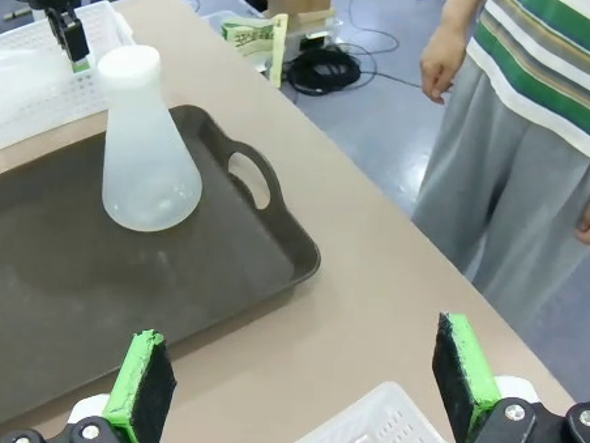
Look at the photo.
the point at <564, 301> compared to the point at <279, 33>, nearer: The point at <564, 301>
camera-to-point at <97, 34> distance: 2.2 ft
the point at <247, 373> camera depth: 1.2 ft
